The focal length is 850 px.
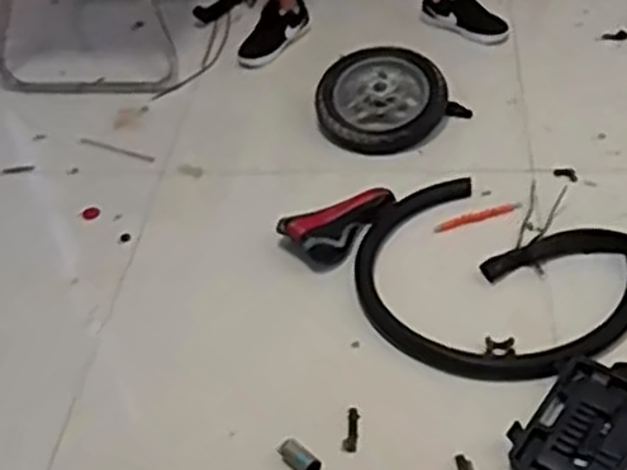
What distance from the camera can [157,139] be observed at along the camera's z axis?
199.6 centimetres

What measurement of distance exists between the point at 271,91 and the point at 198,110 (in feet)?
0.603

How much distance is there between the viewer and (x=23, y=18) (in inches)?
103.09

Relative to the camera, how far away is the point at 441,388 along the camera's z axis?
1.380 metres

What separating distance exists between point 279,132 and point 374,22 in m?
0.475

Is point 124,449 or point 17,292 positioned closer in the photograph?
point 124,449

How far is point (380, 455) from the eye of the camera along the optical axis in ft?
4.234

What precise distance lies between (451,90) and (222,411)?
100.0 cm

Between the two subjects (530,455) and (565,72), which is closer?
(530,455)

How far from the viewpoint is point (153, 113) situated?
2.061m

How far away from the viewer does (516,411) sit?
130.3 centimetres

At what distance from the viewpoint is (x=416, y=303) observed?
4.982 ft

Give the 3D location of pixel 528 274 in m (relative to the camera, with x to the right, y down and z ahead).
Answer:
(0.398, 0.073, 1.542)

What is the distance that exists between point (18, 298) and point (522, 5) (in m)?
1.518

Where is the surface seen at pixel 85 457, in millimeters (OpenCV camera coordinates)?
(-358, 352, 1356)

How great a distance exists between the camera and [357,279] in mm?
1570

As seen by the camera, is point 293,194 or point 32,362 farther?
point 293,194

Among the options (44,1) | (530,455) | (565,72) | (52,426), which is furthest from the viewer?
(44,1)

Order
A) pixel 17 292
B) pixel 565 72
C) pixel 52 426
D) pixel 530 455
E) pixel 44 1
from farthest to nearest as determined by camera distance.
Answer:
pixel 44 1 > pixel 565 72 > pixel 17 292 > pixel 52 426 > pixel 530 455

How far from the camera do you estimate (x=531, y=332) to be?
4.691ft

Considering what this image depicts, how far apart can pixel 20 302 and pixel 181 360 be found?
359 mm

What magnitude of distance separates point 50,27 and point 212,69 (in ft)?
2.442

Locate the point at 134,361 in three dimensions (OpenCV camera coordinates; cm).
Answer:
(-30.9, 22.0, 149.1)
